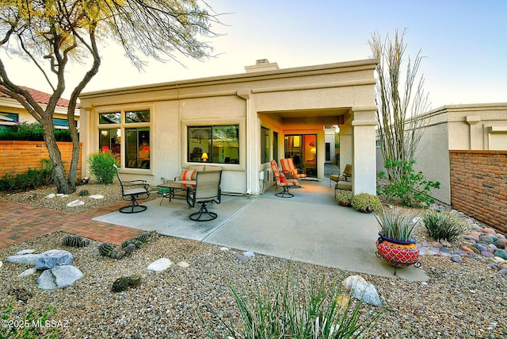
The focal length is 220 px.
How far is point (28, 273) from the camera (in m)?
2.727
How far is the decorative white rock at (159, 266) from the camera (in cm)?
298.2
